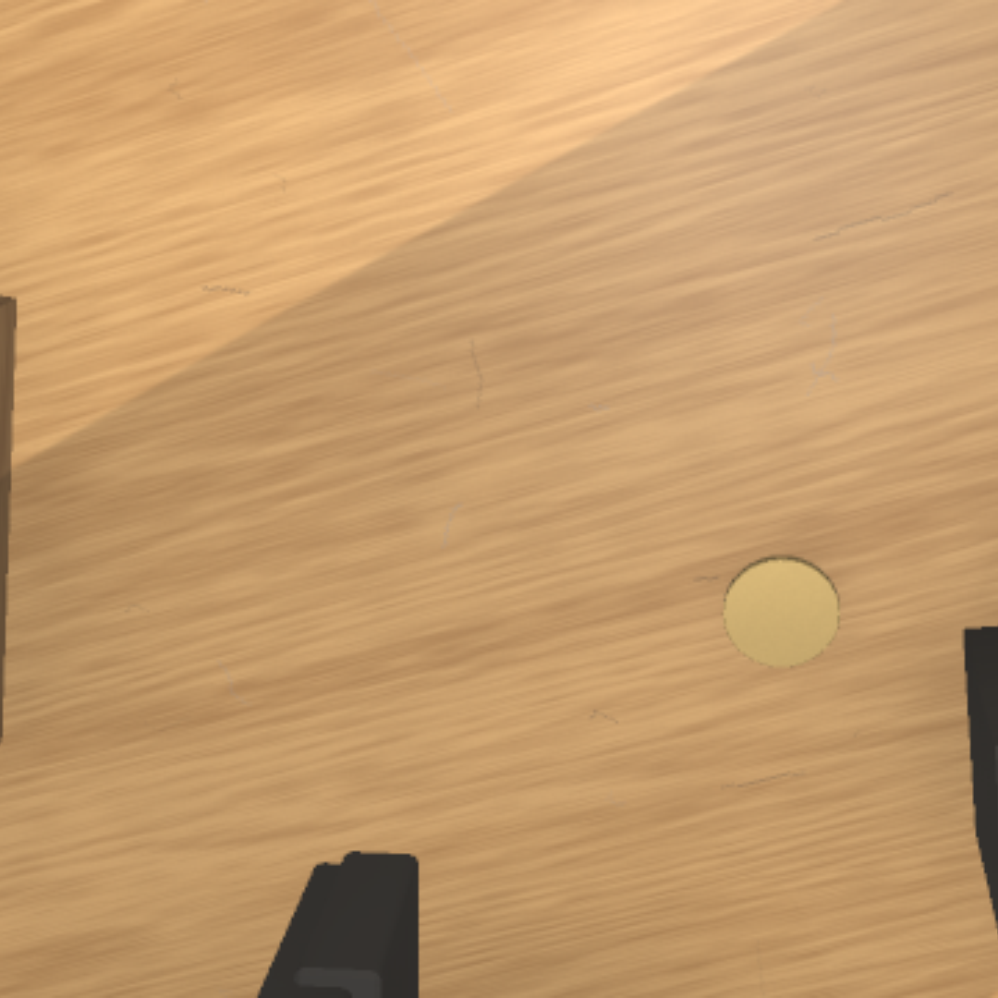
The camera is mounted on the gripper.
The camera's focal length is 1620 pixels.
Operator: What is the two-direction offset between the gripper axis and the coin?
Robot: Shift 0.009 metres to the right and 0.001 metres up.
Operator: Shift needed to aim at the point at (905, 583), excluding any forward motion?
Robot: It needs 0.029 metres to the right and 0.005 metres up.
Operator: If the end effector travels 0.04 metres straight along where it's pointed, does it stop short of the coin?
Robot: Yes
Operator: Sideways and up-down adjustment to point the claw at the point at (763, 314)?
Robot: 0.006 metres to the right and 0.048 metres up.
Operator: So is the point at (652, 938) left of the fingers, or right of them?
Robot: Left.
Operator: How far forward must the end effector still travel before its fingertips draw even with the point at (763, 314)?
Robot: 0.099 metres more.
